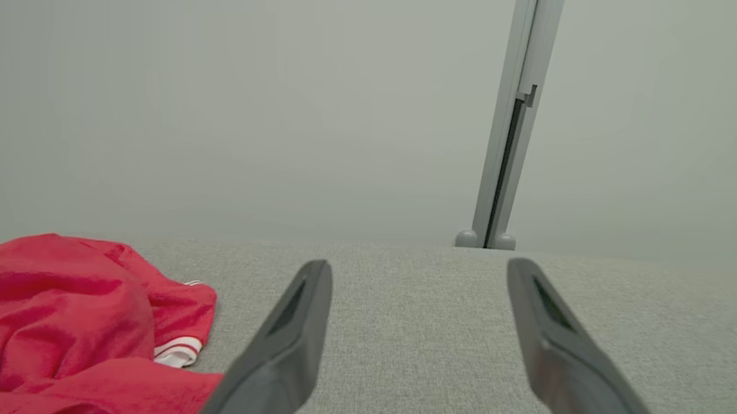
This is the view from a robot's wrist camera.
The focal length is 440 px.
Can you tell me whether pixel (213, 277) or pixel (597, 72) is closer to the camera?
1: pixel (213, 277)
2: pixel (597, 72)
1
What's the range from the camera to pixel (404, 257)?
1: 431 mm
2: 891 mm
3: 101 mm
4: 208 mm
1
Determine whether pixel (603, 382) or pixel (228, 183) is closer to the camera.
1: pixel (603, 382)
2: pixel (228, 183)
1
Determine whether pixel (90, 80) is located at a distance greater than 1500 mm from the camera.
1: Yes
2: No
2
